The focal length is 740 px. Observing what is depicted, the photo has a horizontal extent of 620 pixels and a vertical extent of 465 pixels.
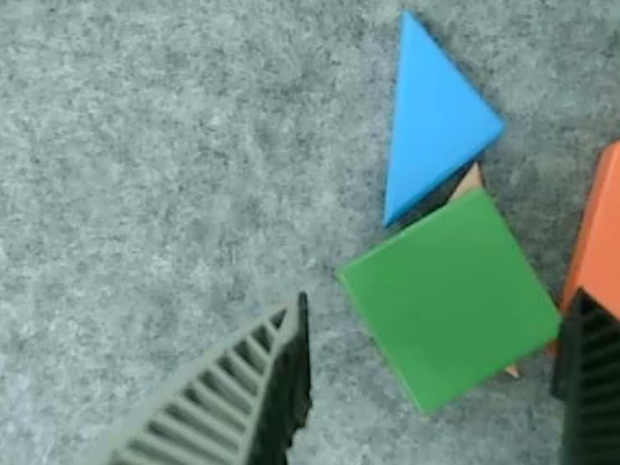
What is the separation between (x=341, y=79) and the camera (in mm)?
152

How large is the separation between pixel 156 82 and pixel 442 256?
68mm

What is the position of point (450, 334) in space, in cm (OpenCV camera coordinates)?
(2.6, 1.9, 13.8)

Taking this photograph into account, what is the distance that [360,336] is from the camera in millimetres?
154

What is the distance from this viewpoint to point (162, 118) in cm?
15.4

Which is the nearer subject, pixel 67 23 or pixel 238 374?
pixel 238 374

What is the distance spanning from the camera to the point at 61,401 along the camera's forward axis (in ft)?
0.515

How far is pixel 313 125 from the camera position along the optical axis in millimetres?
153

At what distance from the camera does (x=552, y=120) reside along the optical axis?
151 millimetres

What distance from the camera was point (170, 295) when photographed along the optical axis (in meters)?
0.155

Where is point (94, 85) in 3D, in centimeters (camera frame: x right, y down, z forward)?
(-4.3, -3.0, 15.4)

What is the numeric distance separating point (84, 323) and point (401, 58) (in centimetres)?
8.3

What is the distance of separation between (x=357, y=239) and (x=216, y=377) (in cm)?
5.4

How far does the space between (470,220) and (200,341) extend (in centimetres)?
6.0

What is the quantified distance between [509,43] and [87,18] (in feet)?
0.283

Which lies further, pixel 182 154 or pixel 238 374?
pixel 182 154

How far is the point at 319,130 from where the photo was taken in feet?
0.501

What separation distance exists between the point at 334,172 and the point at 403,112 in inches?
0.76

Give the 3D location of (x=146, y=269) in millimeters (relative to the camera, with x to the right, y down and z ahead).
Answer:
(-33, 7, 155)

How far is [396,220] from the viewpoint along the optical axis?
148 millimetres

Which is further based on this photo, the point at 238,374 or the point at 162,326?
the point at 162,326
